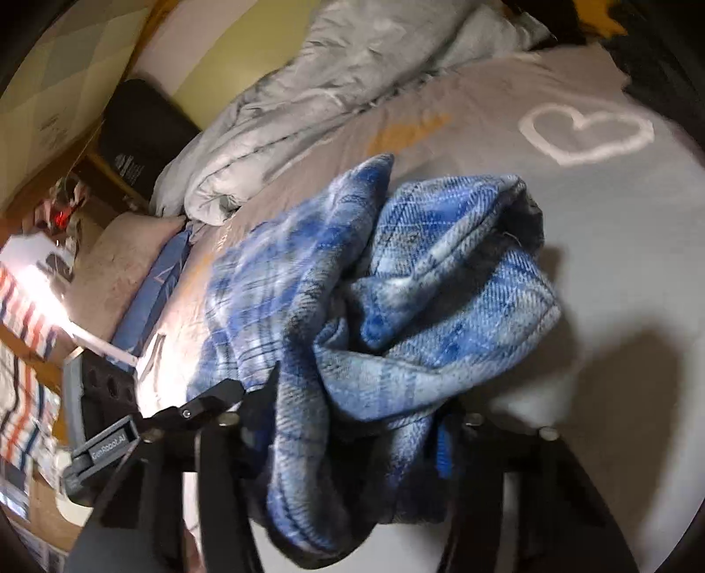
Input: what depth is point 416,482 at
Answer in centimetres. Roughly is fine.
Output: ~8 centimetres.
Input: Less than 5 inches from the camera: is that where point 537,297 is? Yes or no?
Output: Yes.
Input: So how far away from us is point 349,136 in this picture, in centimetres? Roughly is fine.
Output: ~46 centimetres.
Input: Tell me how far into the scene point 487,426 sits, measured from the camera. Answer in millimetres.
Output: ~73 millimetres.
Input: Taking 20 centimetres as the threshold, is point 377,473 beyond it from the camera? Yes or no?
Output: No.
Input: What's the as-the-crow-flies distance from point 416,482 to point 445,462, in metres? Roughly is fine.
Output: ~0.02 metres.
